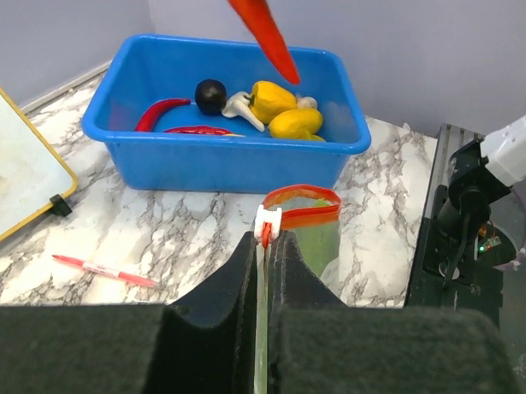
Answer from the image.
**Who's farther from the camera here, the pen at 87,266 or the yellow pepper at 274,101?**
yellow pepper

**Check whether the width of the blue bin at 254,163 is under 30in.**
Yes.

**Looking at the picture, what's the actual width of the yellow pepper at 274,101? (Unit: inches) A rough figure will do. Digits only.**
3

